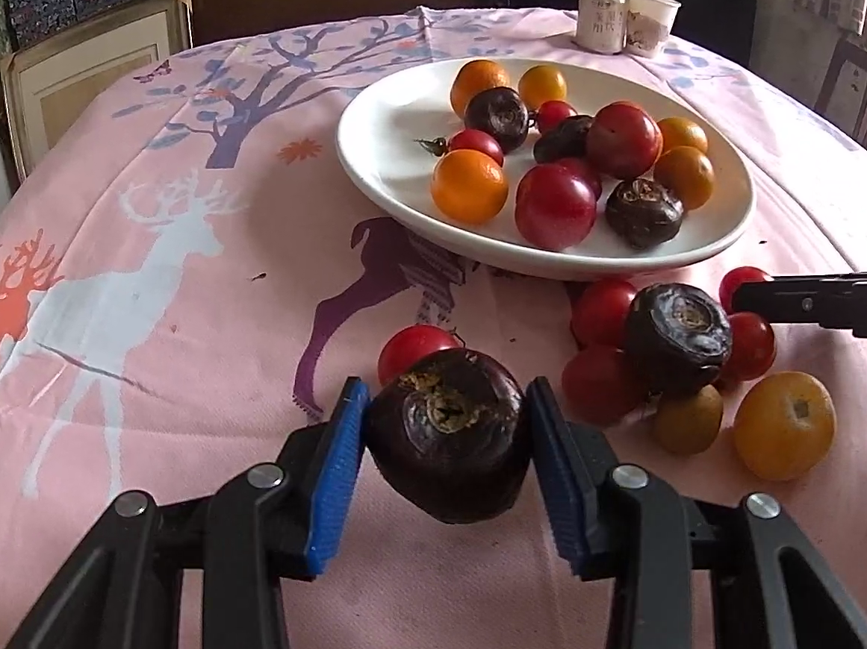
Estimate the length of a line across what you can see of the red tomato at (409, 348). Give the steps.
Physical size ≈ 2.7 cm
Edges: (377, 365), (446, 330)
Size in the image = √((446 − 377)² + (365 − 330)²) = 77 px
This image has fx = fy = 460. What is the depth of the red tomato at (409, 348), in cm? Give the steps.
Depth = focal length × physical size ÷ size in the image = 460 × 2.7 ÷ 77 = 16.1 cm
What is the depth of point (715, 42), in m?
1.229
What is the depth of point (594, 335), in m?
0.174
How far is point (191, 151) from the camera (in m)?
0.313
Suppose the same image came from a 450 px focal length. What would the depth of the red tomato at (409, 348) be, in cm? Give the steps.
Depth = focal length × physical size ÷ size in the image = 450 × 2.7 ÷ 77 = 15.8 cm
